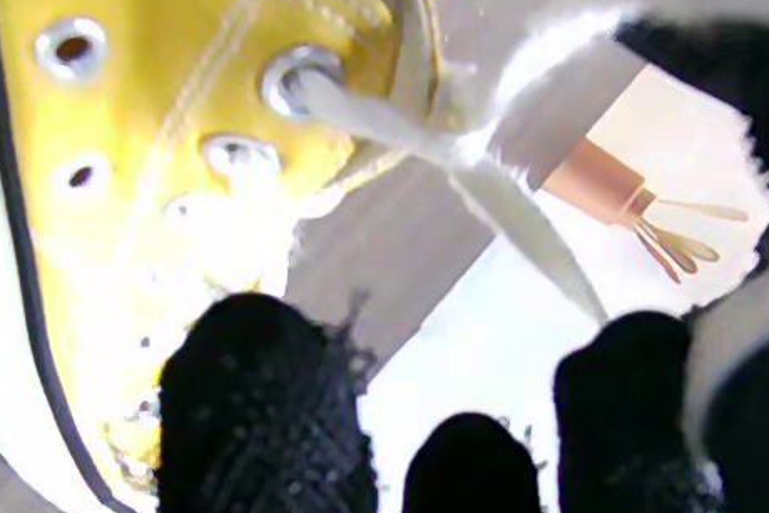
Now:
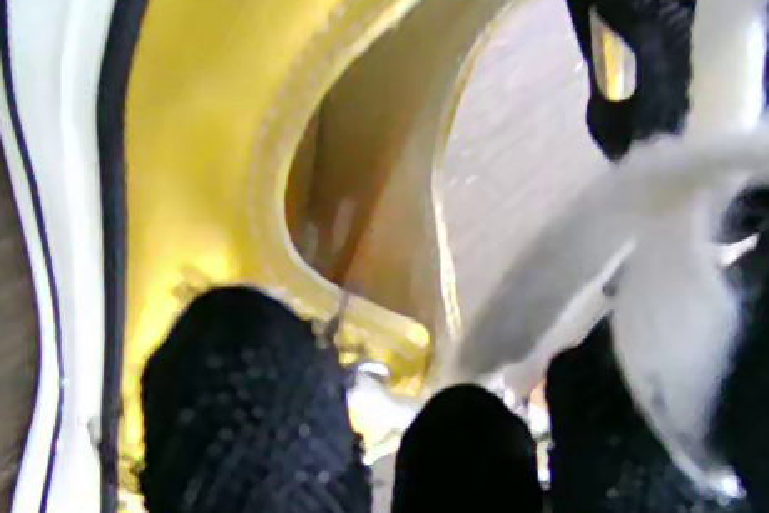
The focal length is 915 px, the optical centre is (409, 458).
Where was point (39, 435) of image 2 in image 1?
out of view
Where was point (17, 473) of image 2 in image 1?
out of view
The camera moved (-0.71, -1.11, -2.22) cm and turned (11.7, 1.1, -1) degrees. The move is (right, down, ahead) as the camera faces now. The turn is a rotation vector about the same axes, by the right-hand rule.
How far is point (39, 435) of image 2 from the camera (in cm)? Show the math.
Match in image 1: out of view, so can't triangulate
Depth by eye ~ 18.4 cm
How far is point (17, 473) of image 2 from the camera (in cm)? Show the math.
Match in image 1: out of view, so can't triangulate
Depth by eye ~ 18.8 cm
